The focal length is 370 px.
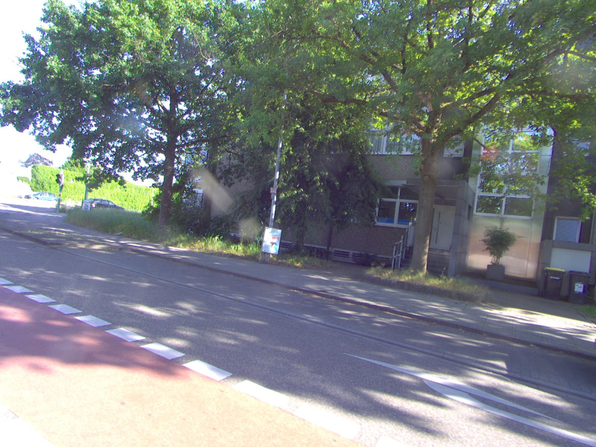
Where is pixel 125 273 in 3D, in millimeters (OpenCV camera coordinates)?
(-4241, 1190, 8946)

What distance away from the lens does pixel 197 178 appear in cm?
2376

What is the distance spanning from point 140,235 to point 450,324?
537 inches

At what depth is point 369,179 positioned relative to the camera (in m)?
15.9

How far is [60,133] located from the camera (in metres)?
16.0

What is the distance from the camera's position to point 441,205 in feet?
63.0

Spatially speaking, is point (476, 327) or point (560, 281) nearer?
point (476, 327)

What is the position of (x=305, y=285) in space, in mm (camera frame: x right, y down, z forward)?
(186, 1570, 9669)

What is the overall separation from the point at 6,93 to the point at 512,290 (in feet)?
66.5

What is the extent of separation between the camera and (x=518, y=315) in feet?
29.2

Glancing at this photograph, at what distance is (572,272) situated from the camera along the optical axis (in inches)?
495

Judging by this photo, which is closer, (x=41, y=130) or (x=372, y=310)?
(x=372, y=310)

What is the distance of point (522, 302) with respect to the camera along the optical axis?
1112 centimetres

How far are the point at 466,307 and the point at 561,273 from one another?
5920mm

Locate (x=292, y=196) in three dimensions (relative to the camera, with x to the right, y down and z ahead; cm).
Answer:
(-22, -106, 1481)

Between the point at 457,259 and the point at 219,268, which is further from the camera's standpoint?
the point at 457,259

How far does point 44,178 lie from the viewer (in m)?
61.1

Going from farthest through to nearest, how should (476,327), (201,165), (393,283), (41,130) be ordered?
(201,165) → (41,130) → (393,283) → (476,327)

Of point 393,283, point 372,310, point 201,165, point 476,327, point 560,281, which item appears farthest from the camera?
point 201,165

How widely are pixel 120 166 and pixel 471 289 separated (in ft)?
57.8

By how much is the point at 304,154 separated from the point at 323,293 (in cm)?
713

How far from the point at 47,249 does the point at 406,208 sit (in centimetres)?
1865

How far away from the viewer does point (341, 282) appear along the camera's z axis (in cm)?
1081
